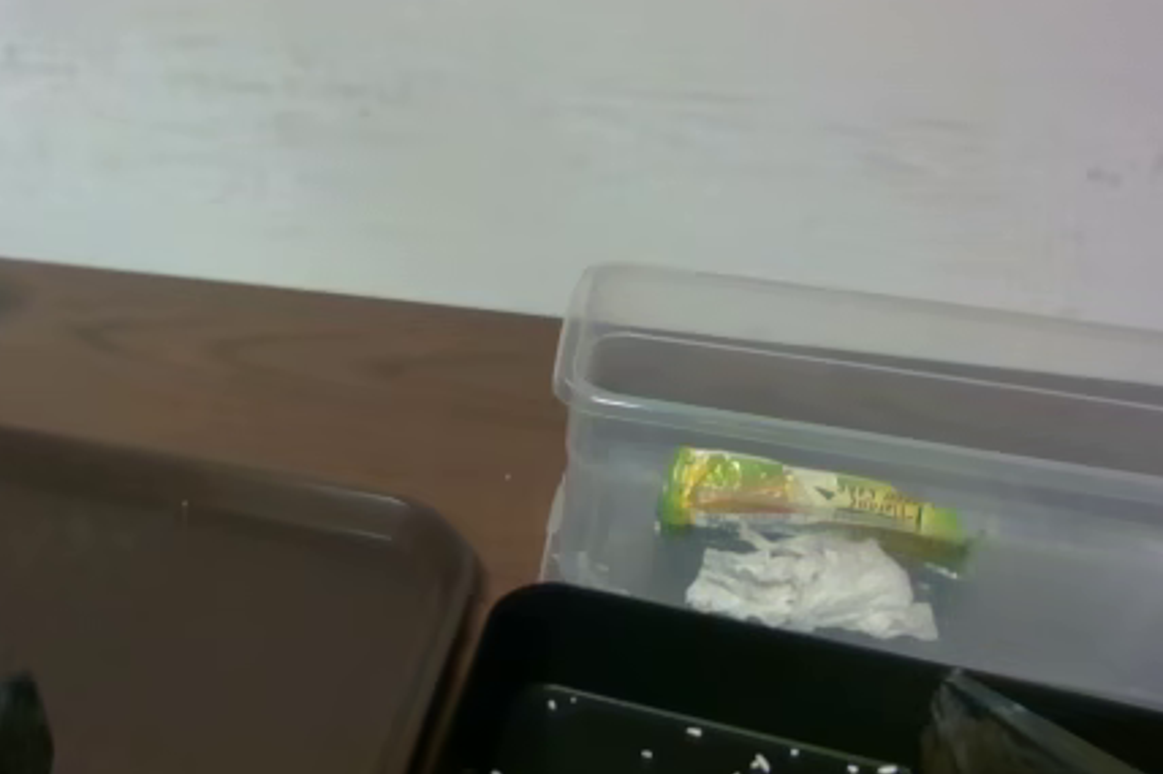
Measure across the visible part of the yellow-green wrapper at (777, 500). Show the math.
Real span ≈ 13.1 cm
Endpoints: (666, 484), (964, 527)
Span in pixels = √((964 - 666)² + (527 - 484)²) = 301 px
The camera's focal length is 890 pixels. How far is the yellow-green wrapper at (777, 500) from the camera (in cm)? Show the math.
Distance = focal length × real span / span in pixels = 890 × 13.1 / 301 = 38.7 cm
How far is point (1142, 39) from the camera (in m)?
0.481
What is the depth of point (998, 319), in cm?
56.5
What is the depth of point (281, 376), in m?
0.520
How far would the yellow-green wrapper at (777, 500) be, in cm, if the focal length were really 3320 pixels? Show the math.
Distance = focal length × real span / span in pixels = 3320 × 13.1 / 301 = 144.5 cm
